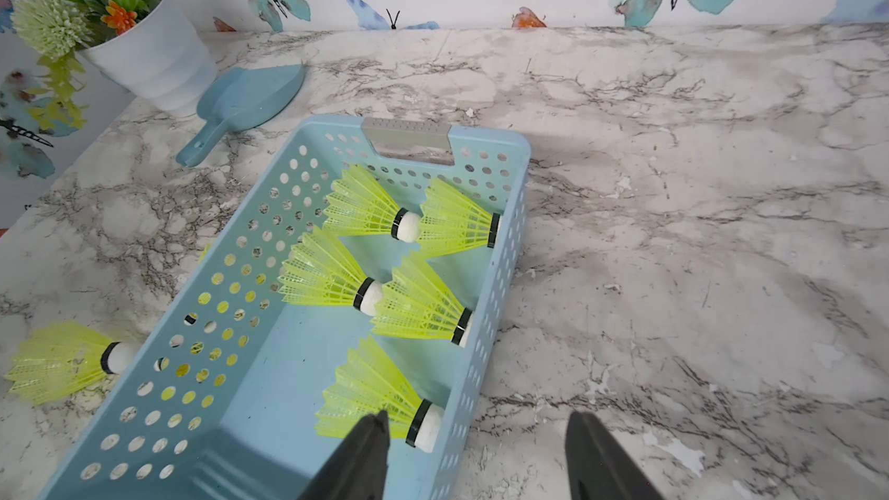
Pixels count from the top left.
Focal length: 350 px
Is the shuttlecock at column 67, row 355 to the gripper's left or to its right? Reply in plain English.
Looks like left.

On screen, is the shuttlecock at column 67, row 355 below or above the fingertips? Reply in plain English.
In the shot, the shuttlecock at column 67, row 355 is above the fingertips.

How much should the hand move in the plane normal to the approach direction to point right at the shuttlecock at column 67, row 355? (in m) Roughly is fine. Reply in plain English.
Go 0.34 meters to the left and 0.13 meters down.

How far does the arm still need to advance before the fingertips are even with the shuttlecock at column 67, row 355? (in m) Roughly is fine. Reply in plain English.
0.16 meters more.

